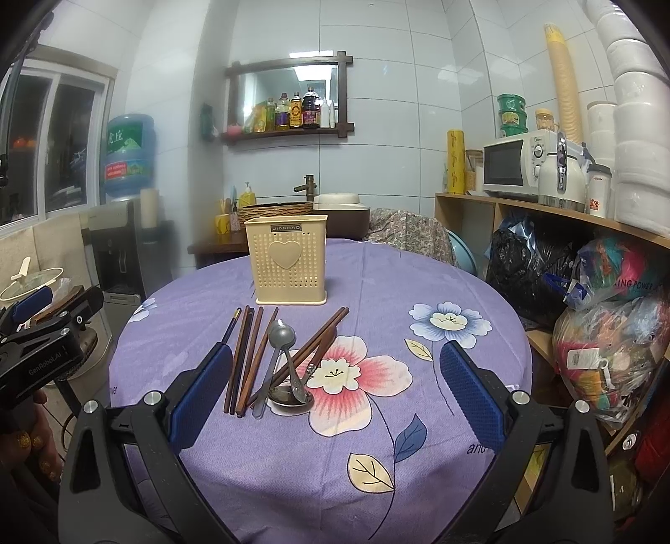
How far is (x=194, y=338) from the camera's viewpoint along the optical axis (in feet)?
1.133

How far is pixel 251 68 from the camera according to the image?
1.150 metres

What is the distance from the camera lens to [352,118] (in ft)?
4.278

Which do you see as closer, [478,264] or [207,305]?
[207,305]

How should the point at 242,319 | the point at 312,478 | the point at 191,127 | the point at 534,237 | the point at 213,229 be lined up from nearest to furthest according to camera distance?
the point at 312,478 → the point at 242,319 → the point at 534,237 → the point at 191,127 → the point at 213,229

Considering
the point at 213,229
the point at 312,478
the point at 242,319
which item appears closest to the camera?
the point at 312,478

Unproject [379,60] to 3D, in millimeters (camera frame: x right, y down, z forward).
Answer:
(268, -1286, 1174)

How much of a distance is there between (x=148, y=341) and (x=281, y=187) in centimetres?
125.2

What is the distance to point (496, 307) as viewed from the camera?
0.416 meters

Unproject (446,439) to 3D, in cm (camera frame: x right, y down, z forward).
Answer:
(10.0, 15.3, 18.1)

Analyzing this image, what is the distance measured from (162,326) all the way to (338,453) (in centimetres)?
36.4

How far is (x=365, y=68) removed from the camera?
3.927ft

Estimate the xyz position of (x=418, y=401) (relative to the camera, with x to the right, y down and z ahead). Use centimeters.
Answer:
(8.7, 13.7, 23.5)

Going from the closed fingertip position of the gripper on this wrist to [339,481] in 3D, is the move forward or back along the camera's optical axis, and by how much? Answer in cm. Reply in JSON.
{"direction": "forward", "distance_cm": 2.2}

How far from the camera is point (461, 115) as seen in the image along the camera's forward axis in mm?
1272

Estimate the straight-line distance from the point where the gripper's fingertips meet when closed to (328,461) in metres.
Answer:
0.129

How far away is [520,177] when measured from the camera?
0.750 meters

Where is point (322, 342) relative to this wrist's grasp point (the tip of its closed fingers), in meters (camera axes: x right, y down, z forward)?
(-0.020, 0.063, 0.216)

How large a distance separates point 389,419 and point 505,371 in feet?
0.554

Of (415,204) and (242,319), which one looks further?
(415,204)

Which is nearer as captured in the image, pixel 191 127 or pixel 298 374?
pixel 298 374

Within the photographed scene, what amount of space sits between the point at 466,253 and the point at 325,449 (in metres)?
1.210

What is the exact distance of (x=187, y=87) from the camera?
86.2 cm

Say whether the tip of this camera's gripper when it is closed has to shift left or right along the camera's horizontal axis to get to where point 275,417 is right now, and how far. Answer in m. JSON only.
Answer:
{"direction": "left", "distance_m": 0.061}

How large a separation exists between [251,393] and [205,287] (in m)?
0.369

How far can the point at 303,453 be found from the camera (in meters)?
0.179

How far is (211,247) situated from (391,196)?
1019 mm
